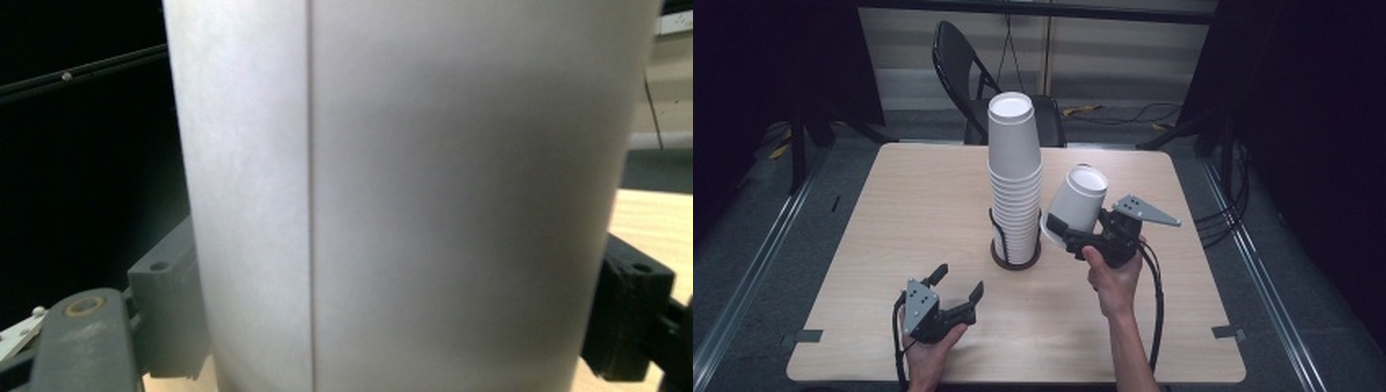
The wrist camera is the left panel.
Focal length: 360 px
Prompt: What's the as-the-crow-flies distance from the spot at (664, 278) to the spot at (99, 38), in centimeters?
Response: About 131.9 centimeters.

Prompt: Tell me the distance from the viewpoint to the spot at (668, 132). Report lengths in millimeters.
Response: About 1240 millimeters.

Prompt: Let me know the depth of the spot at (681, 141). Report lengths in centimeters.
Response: About 123.2 centimeters.

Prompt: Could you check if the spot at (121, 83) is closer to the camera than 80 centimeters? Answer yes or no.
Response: No.

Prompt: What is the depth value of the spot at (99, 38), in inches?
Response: About 40.2 inches.

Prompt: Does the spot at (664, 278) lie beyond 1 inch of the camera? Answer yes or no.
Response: Yes.

